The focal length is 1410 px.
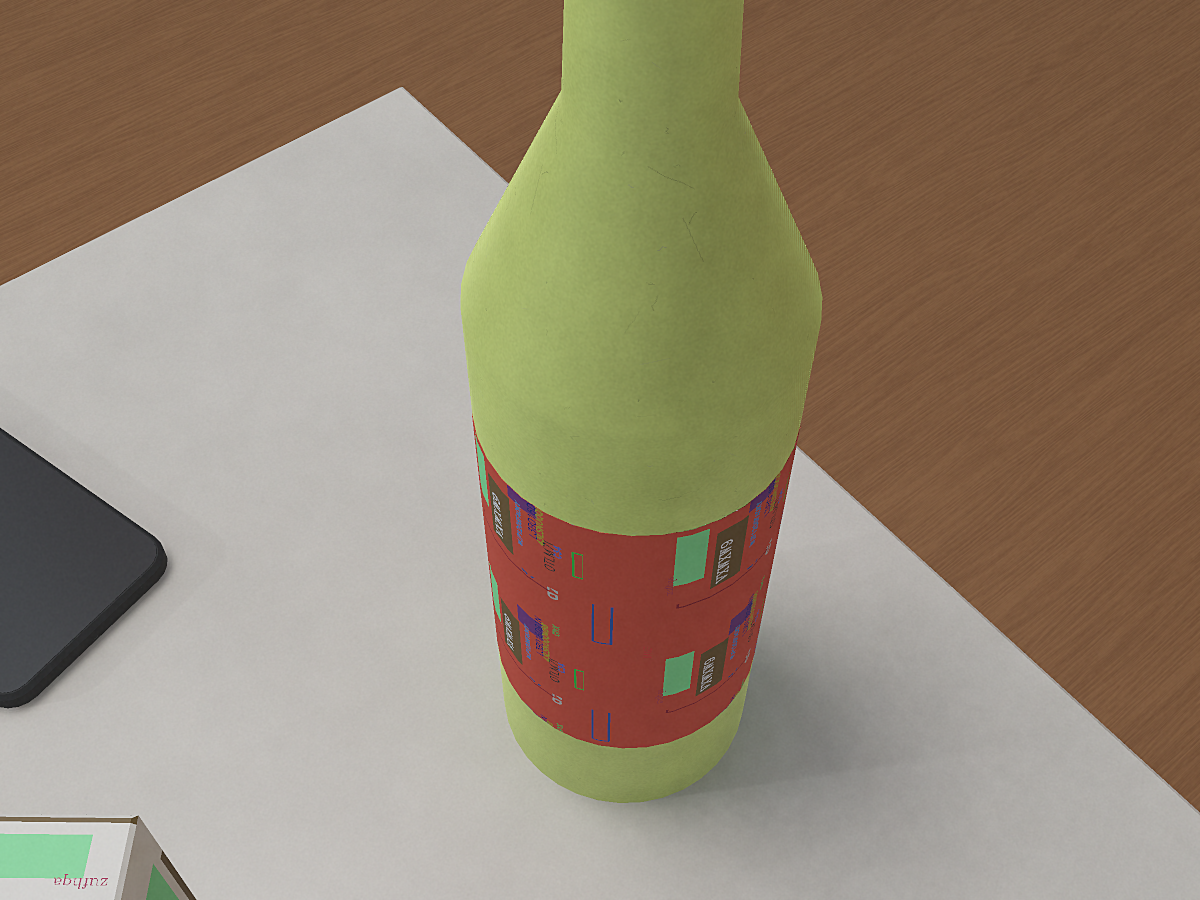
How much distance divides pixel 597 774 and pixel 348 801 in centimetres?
7.7

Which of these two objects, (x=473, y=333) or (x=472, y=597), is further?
(x=472, y=597)

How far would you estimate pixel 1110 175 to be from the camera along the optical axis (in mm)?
1739

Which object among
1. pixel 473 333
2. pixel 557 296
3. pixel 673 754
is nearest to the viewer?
pixel 557 296

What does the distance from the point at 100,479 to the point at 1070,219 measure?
143.9 centimetres

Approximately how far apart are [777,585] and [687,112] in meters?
0.26

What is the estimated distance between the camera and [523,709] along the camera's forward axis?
0.41m

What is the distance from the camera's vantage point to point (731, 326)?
0.876 feet

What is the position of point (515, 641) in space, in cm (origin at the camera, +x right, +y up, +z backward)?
(-2.2, -5.1, -37.4)

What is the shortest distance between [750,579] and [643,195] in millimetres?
124

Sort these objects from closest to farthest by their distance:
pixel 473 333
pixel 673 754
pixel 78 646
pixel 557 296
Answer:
pixel 557 296, pixel 473 333, pixel 673 754, pixel 78 646

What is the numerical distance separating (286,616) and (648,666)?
15.8cm

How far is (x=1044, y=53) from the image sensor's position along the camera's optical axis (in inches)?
73.83

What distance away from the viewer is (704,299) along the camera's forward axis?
0.858 ft

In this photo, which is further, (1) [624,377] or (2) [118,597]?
(2) [118,597]

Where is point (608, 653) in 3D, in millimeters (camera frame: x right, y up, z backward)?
(2, -50, -348)

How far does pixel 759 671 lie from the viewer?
451 millimetres

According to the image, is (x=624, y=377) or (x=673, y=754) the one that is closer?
(x=624, y=377)

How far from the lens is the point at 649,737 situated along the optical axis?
38.8 centimetres

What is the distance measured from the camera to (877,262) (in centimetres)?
165.1

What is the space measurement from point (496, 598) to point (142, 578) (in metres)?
0.15

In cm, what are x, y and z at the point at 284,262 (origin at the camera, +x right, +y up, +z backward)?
(-12.4, 7.4, -55.4)

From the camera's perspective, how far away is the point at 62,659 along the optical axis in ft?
1.46
